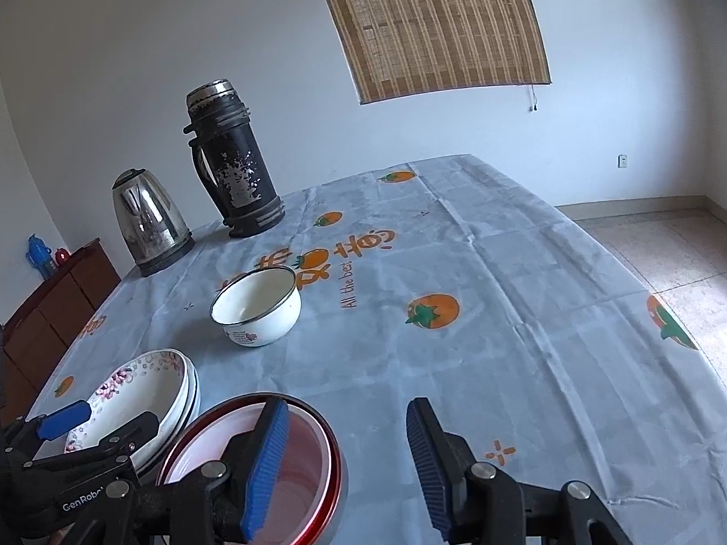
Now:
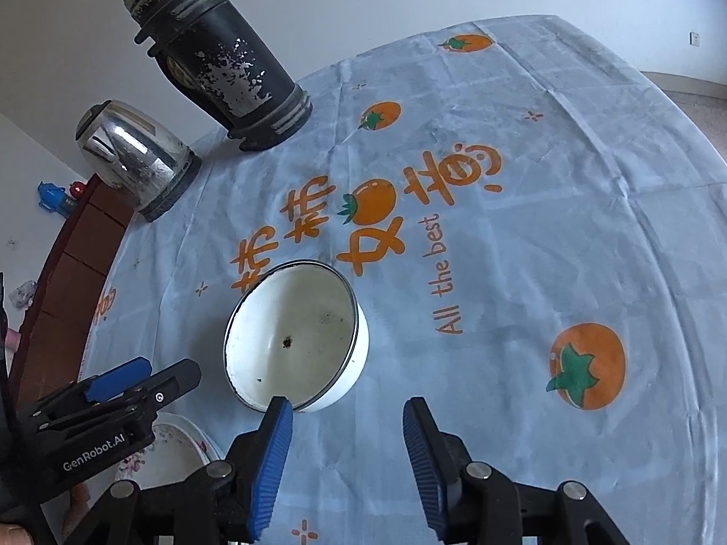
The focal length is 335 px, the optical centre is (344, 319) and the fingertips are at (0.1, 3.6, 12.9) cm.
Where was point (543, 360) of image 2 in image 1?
[404, 311]
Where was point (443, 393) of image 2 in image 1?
[341, 331]
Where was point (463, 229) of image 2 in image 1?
[364, 265]
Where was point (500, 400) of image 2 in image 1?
[376, 330]
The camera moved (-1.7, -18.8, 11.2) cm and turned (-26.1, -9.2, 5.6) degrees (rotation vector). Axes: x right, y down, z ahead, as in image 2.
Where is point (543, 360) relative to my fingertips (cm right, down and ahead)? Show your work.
In image 1: (404, 311)
Lens distortion: significant, but it mostly cancels in the depth
Corrected for the turn = (404, 311) rotated by (26.1, 9.2, -5.6) degrees = (465, 130)
Disparity in y = 130 − 360 = -230 px
Pixels from centre = 130 − 319 = -189 px
Depth = (focal length × move down − pixels from centre × move ahead) / disparity = (335 × (-18.8) − (-189) × 11.2) / (-230) = (-6298 − (-2116.8)) / (-230) = -4181.2 / (-230) = 18.2 cm
Right of the camera ≈ 12.5 cm
Down from the camera ≈ 2.6 cm
From the fingertips = (right, down, depth) − fingertips = (12.5, 2.6, 18.2) − (0.1, 3.6, 12.9) = (12.4, -1.0, 5.3) cm
Is that point where the fingertips would close? no
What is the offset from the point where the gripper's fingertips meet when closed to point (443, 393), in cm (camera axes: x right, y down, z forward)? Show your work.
In image 1: (341, 331)
Lens distortion: small
Corrected for the turn = (341, 331) rotated by (26.1, 9.2, -5.6) degrees = (392, 166)
Disparity in y = 166 − 393 = -227 px
Pixels from centre = 166 − 319 = -153 px
Depth = (focal length × move down − pixels from centre × move ahead) / disparity = (335 × (-18.8) − (-153) × 11.2) / (-227) = (-6298 − (-1713.6)) / (-227) = -4584.4 / (-227) = 20.2 cm
Right of the camera ≈ 6.2 cm
Down from the camera ≈ 4.7 cm
From the fingertips = (right, down, depth) − fingertips = (6.2, 4.7, 20.2) − (0.1, 3.6, 12.9) = (6.1, 1.1, 7.3) cm
Is that point where the fingertips would close? no
